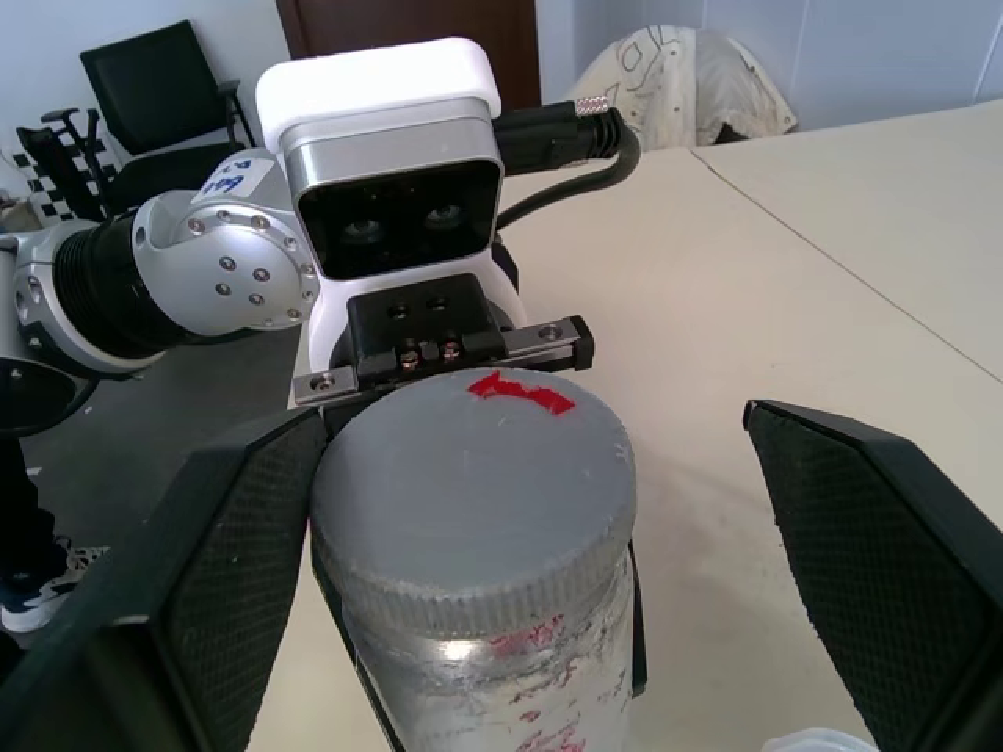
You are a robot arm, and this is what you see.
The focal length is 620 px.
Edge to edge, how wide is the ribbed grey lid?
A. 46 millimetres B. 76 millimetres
A. 46 millimetres
